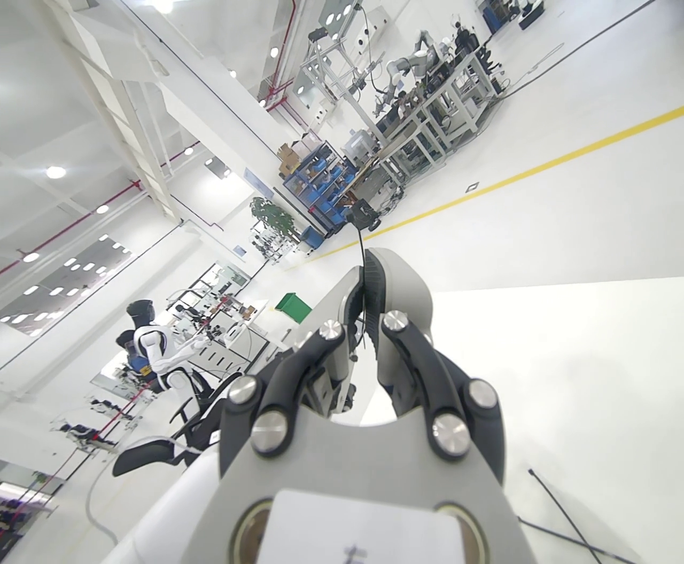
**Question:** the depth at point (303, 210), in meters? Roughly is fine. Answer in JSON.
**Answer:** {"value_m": 4.88}

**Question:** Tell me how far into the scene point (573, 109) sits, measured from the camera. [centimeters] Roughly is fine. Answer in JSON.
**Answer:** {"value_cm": 206}

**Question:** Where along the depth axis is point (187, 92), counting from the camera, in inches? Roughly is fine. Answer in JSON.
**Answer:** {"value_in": 157}

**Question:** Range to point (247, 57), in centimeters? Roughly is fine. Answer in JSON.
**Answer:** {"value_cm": 530}

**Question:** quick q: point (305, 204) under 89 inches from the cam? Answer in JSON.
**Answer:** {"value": false}

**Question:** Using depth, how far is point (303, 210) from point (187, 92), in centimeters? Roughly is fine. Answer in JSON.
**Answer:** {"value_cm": 263}

